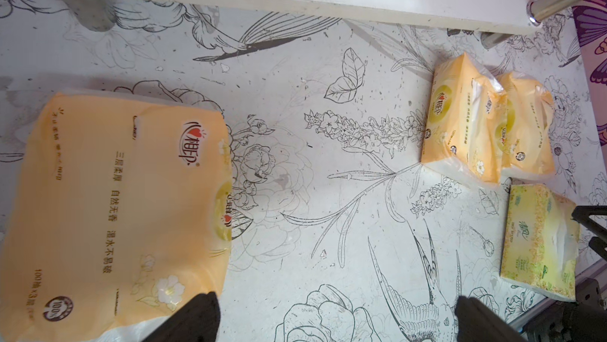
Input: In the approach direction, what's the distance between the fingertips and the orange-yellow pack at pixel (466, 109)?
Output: 9.1 in
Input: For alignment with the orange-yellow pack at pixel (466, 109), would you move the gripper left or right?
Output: right
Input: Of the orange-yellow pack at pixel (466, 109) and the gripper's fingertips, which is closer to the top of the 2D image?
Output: the orange-yellow pack at pixel (466, 109)
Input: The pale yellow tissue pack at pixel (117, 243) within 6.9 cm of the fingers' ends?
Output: nope
